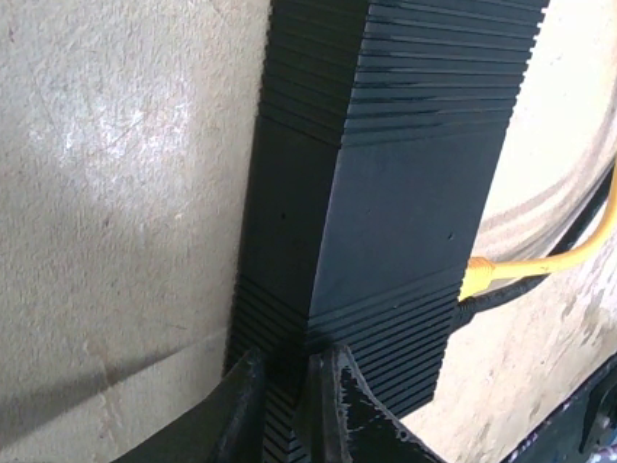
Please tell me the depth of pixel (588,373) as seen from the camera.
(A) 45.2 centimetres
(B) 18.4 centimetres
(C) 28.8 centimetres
A
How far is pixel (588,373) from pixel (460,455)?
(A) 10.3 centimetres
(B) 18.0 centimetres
B
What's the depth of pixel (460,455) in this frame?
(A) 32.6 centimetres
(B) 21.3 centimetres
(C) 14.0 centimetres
A
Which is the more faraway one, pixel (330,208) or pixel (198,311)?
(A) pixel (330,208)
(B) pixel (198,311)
B
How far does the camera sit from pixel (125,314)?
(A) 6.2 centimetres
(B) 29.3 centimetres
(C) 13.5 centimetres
C
